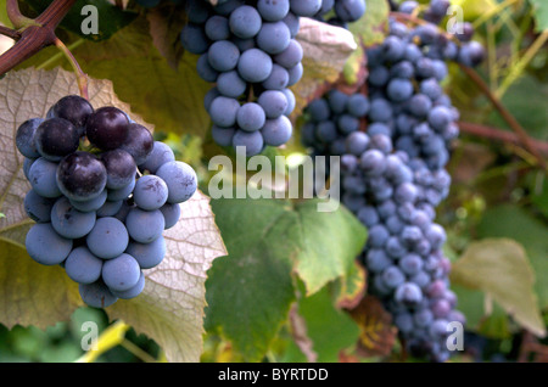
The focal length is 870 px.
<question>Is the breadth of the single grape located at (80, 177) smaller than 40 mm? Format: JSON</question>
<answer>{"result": true}</answer>
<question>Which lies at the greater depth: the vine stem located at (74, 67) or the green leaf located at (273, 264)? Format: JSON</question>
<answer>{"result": "green leaf"}</answer>
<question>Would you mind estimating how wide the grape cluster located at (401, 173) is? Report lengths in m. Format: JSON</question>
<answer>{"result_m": 0.076}</answer>
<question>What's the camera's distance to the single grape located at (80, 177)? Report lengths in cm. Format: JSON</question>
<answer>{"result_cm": 27.1}</answer>
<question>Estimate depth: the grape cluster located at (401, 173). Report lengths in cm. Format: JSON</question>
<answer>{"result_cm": 45.0}</answer>
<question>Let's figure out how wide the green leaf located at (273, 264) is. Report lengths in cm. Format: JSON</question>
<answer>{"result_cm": 8.5}</answer>
